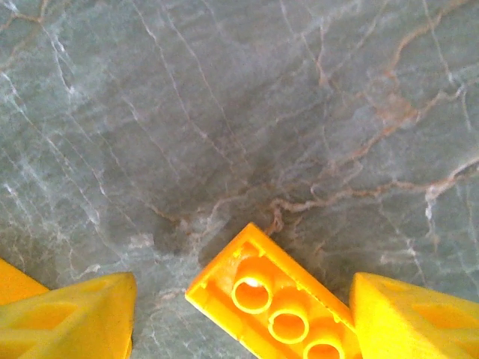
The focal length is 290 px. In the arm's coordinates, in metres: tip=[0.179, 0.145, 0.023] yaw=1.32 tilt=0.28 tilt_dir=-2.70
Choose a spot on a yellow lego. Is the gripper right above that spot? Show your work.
Yellow lego: pixel (253, 291)
Spot straight below the gripper: (243, 287)
Error right in the image ≈ 0.002 m
Error up in the image ≈ -0.005 m
Image right, in the arm's axes = (cos(yaw), sin(yaw)) = (cos(1.32), sin(1.32)) = (0.248, 0.969)
Image up, in the arm's axes = (-sin(yaw), cos(yaw)) = (-0.969, 0.248)
Move = error right * image right + error up * image up = 0.002 * (0.248, 0.969) + (-0.005) * (-0.969, 0.248) = (0.005, 0.001) m
Goal = tip + move = (0.179, 0.145) + (0.005, 0.001) = (0.184, 0.146) m
Length of the move = sqrt(0.005^2 + 0.001^2) = 0.005 m
Lined up (within 0.02 m)? 0.005 < 0.02, so yes
